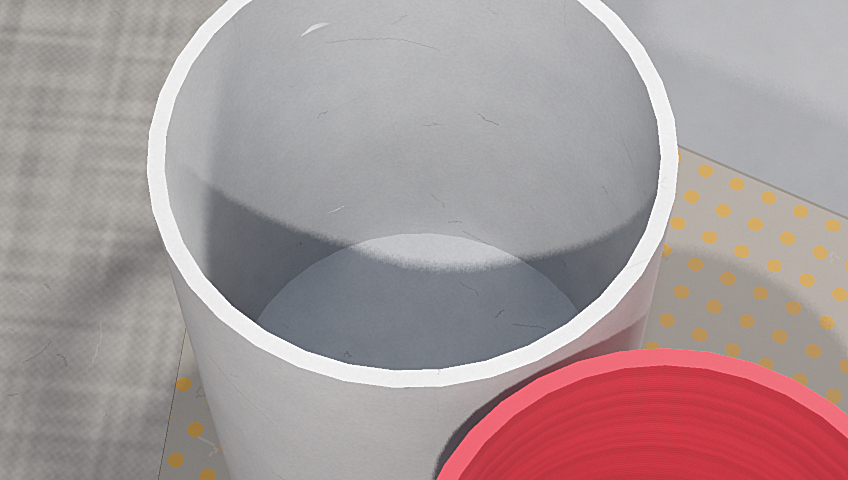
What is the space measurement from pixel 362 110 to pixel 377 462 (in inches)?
3.48

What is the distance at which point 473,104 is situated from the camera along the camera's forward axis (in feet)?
1.210

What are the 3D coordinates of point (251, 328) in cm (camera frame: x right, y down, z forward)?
(-2.8, 1.4, 28.9)

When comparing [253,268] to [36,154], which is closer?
[253,268]

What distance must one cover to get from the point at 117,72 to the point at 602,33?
16.8cm

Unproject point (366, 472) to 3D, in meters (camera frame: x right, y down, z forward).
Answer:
(-0.010, 0.042, 0.318)

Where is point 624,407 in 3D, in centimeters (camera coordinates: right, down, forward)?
(3.3, 2.8, 29.4)

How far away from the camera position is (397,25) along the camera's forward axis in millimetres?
347

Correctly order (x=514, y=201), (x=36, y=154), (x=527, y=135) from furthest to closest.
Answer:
(x=36, y=154), (x=514, y=201), (x=527, y=135)

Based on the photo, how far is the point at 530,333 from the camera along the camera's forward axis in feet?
1.337

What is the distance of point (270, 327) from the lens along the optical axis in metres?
0.409

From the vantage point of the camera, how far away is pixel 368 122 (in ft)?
1.233

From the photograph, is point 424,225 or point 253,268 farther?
point 424,225

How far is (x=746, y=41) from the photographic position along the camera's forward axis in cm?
131.5

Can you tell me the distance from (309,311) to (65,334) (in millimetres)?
57

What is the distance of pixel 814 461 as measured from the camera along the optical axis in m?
0.289

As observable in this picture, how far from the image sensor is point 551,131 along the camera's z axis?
0.362 meters

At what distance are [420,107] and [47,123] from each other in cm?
11.5

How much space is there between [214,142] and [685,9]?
1029 millimetres

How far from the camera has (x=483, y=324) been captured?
0.409 meters

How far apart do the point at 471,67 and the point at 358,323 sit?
79 mm

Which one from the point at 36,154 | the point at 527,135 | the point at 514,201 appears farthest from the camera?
the point at 36,154

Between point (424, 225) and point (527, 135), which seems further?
point (424, 225)
